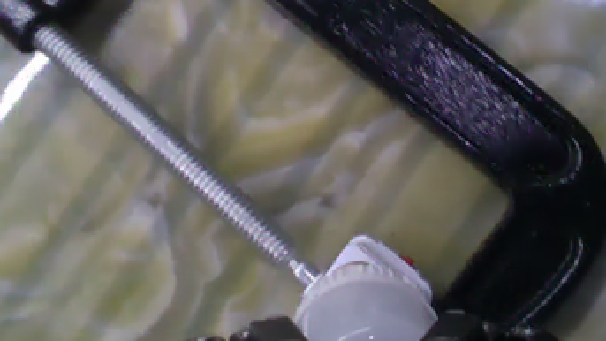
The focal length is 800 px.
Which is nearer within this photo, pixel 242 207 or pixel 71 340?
pixel 242 207

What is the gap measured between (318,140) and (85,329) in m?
0.139

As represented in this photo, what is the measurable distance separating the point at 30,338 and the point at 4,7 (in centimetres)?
15.3

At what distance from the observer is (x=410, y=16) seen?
0.351 meters

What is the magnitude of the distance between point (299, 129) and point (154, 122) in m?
0.065

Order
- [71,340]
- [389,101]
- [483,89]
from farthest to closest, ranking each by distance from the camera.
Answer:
[71,340] → [389,101] → [483,89]

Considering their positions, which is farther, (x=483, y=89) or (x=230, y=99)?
(x=230, y=99)

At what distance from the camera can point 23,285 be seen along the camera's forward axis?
39.7cm

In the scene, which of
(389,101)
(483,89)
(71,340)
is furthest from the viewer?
(71,340)

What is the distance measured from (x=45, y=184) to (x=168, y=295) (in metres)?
0.081

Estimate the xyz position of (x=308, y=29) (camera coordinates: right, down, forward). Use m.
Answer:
(0.002, -0.065, 0.367)

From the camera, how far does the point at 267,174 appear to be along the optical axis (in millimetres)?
376

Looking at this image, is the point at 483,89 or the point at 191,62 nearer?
the point at 483,89

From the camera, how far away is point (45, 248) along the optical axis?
0.395m

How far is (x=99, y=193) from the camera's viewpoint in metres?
0.391

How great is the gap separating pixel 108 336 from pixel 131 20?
0.489 feet

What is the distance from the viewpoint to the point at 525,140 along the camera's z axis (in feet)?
1.109

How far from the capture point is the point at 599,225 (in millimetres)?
331

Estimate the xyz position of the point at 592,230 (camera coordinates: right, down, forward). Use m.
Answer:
(0.122, 0.026, 0.331)

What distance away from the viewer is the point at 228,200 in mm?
359

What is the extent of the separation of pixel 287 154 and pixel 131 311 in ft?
0.333

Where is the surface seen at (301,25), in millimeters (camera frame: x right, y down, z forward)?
(-1, -67, 368)

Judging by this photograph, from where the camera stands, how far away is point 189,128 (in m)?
0.384
